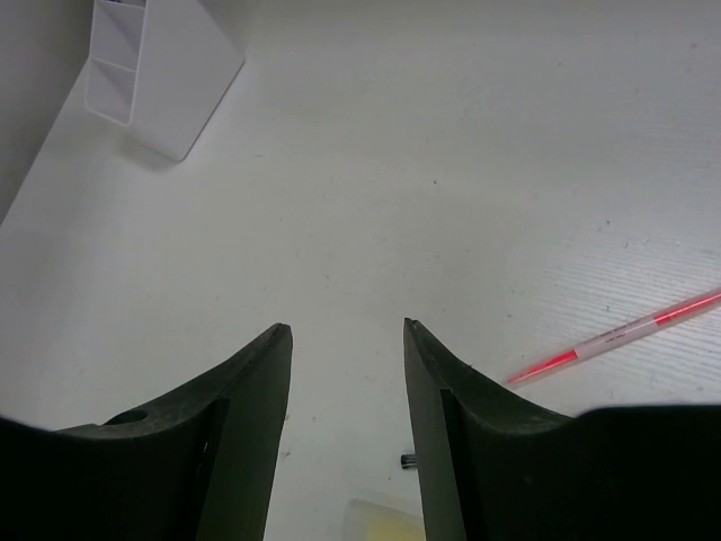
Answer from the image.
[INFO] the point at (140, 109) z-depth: 424 millimeters
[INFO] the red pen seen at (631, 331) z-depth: 269 millimeters
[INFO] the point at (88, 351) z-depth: 456 millimeters
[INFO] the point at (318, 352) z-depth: 350 millimeters
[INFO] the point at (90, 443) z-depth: 42 millimeters
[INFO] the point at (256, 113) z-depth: 465 millimeters
